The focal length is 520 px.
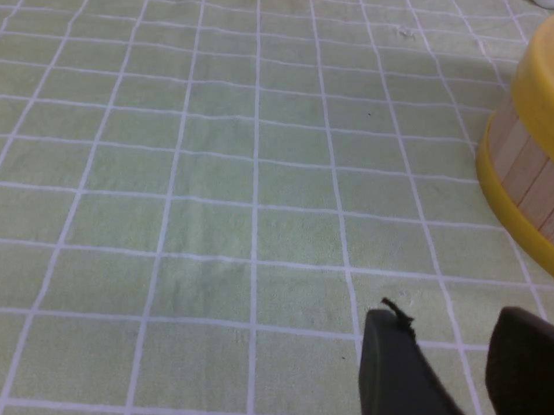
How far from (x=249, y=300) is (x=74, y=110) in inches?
6.55

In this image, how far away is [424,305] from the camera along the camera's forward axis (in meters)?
0.25

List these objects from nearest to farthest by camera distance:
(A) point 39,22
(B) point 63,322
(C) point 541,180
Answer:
(B) point 63,322 < (C) point 541,180 < (A) point 39,22

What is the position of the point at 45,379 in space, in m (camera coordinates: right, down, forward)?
(-0.088, 0.066, 0.195)

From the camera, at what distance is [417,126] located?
1.180 ft

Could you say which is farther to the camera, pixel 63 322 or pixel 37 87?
pixel 37 87

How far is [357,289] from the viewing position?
25.3 centimetres

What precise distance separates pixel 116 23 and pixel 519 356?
0.37 meters

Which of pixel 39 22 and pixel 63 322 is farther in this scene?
pixel 39 22

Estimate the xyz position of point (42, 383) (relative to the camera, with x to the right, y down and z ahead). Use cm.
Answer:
(-8.9, 6.7, 19.3)

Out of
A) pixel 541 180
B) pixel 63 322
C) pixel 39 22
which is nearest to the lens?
pixel 63 322

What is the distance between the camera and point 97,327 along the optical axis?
8.42 inches

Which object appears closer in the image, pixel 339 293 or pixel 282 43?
pixel 339 293

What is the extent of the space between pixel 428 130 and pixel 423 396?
297 millimetres

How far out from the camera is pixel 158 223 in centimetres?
26.0

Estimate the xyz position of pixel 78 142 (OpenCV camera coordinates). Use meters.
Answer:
(-0.112, -0.037, 0.293)

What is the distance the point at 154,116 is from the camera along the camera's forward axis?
322 mm

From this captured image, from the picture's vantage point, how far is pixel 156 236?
0.25 m

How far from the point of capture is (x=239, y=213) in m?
0.28

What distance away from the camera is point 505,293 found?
267mm

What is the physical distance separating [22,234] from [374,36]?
1.055 feet

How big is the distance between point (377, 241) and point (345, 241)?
0.056 feet

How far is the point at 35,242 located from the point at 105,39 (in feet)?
0.64
